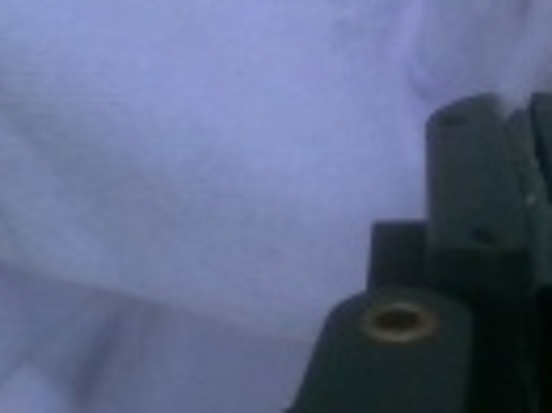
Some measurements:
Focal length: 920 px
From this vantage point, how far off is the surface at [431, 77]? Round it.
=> about 11 centimeters
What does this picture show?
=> A blurry close-up shows a dark gripper at the right, with a brass-coloured ring around a hole, in front of pale lavender-white material that looks like creased cloth.
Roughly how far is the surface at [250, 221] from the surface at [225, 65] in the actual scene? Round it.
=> about 2 centimeters
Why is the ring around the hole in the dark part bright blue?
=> It's not blue; it's brassy gold.
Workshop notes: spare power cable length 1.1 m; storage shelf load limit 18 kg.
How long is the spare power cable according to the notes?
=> The spare power cable is 1.1 m long.
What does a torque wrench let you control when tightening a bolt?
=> How much torque is applied
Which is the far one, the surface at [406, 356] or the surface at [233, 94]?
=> the surface at [233, 94]
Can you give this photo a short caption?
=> Dark gripper over pale, creased fabric
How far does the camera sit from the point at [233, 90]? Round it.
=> about 12 centimeters
